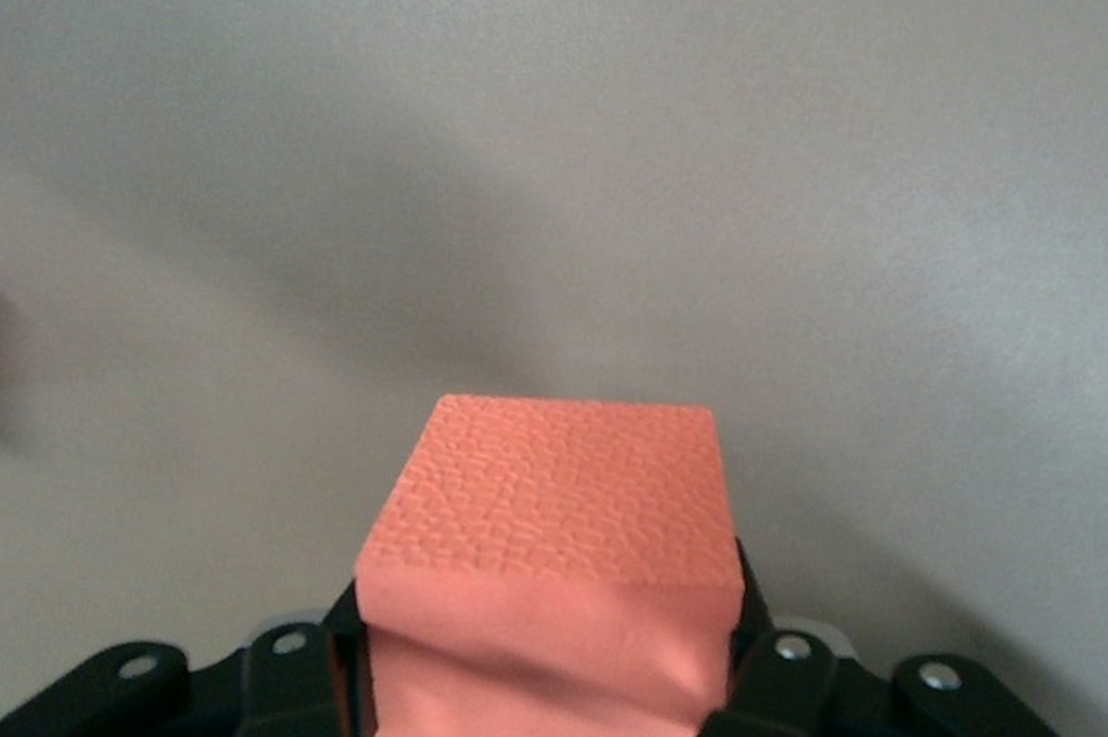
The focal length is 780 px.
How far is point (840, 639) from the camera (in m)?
0.296
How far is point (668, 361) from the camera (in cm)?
28.9
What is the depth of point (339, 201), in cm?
28.4
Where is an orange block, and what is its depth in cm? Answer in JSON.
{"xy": [549, 579], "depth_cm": 11.8}
